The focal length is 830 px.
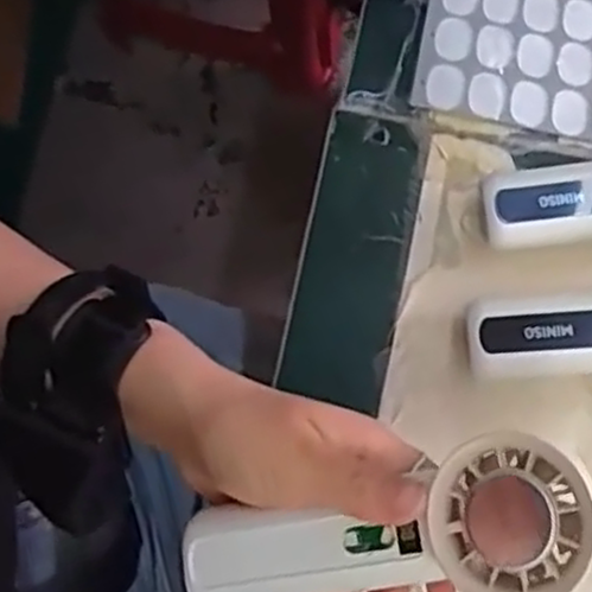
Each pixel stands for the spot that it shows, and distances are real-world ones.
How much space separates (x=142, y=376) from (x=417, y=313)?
0.14 m

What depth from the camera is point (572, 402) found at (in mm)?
399

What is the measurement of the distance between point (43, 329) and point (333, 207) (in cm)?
14.7

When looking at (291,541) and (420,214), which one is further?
(420,214)

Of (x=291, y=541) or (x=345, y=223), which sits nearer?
(x=291, y=541)

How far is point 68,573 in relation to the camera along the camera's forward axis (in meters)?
0.45

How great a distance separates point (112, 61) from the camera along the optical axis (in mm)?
1278

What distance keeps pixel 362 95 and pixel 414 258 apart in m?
0.09

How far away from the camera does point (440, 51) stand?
1.432 feet

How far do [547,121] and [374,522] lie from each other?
23.1 centimetres

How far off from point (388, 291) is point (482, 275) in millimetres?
48

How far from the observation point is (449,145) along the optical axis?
42.9 centimetres

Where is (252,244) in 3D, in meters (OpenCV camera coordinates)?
(-0.059, -0.074, 1.178)

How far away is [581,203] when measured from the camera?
0.38 meters

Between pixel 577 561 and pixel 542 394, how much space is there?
4.88 inches

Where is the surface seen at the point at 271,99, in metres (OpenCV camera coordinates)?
(-0.036, -0.283, 1.179)

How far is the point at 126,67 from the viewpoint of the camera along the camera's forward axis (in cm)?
127.0

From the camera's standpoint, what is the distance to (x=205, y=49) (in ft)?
3.90

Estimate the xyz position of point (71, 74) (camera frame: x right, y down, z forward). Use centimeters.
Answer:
(-34.9, -34.9, 131.2)

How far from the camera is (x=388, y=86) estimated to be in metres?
0.44
